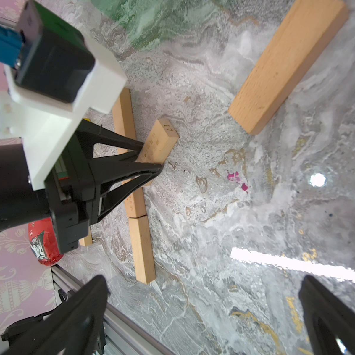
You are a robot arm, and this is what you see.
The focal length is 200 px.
L/R offset to the wooden block near (142, 249) ... Left 72 millimetres.
gripper advance to level with the wooden block near (142, 249) ... 115 millimetres.
